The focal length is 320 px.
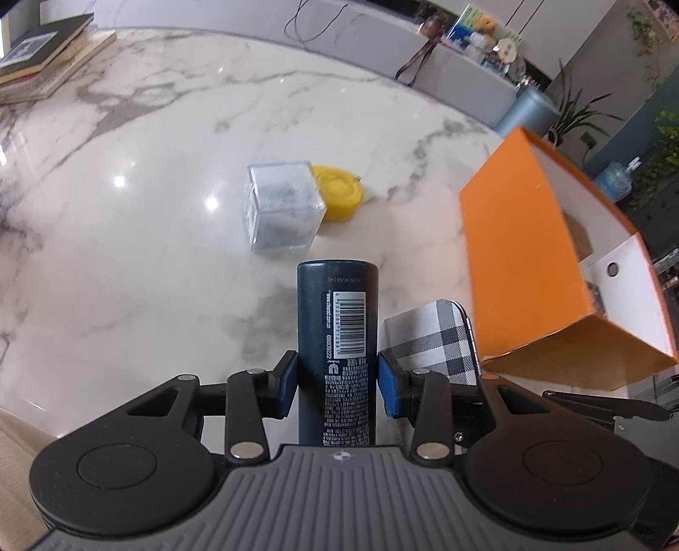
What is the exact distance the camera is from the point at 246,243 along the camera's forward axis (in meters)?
0.223

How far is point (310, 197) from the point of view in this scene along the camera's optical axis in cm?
20.3

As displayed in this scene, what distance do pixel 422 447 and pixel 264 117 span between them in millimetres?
333

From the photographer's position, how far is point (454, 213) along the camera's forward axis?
32.4 centimetres

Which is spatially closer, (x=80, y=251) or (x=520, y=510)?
(x=520, y=510)

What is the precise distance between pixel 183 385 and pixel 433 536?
8.0cm

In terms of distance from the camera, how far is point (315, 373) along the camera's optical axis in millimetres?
133

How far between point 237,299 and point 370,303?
10.1 centimetres

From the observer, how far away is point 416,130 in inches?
15.27

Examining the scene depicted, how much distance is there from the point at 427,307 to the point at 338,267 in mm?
61

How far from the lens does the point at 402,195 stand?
1.008 ft

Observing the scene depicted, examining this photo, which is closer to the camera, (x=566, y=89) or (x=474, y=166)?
(x=474, y=166)

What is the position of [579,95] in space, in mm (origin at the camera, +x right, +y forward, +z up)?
(1561, 1344, 1235)

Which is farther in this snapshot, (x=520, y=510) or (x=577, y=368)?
(x=577, y=368)

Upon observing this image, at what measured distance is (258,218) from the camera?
191 millimetres

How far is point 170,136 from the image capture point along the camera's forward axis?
247 millimetres

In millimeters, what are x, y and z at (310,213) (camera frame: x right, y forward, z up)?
(-20, 202, 45)
